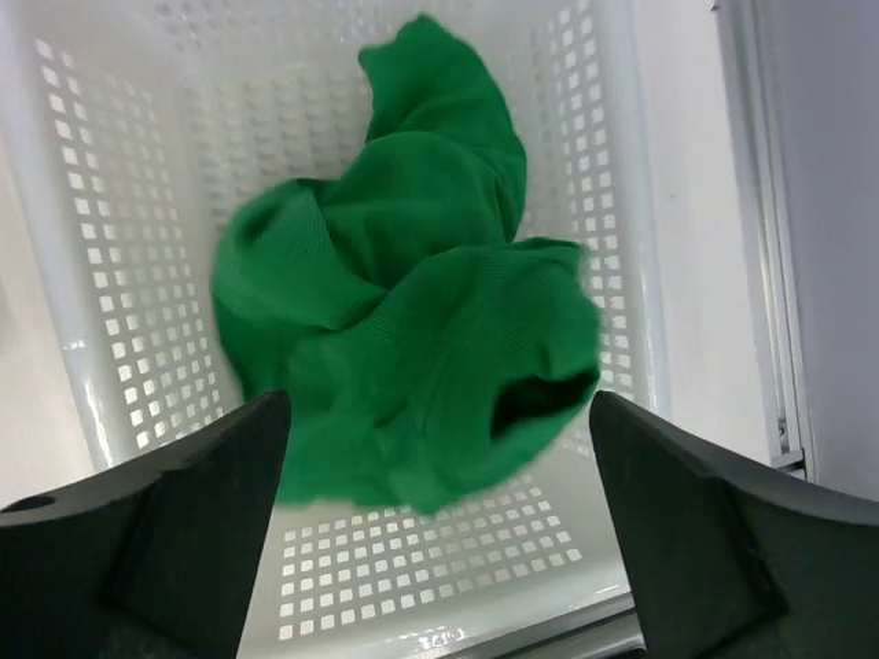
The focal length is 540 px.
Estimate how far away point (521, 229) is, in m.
0.342
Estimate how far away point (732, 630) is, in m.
0.078
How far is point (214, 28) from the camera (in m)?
0.276
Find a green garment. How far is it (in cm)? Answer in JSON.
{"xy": [429, 343], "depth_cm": 25.7}
